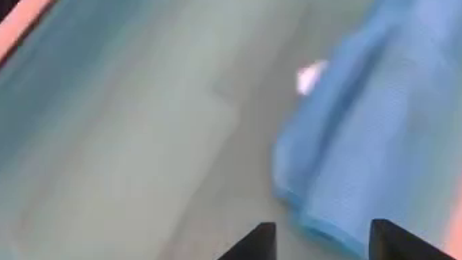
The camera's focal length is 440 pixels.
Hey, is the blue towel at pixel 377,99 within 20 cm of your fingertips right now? Yep
